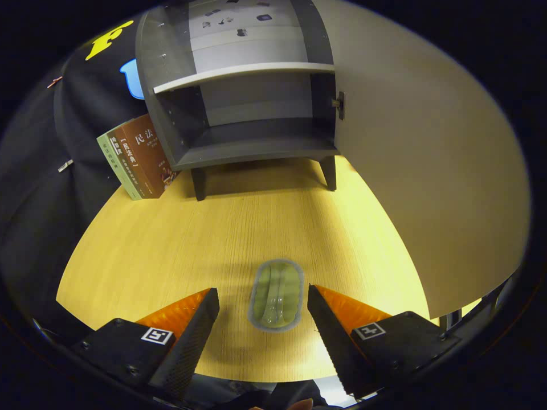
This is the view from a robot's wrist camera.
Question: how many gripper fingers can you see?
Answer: two

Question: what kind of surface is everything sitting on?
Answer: a light wooden tabletop

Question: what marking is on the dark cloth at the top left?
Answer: it has a yellow letter-like shape on it.

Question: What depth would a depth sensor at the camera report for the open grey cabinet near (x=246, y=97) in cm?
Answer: around 51.6 centimeters

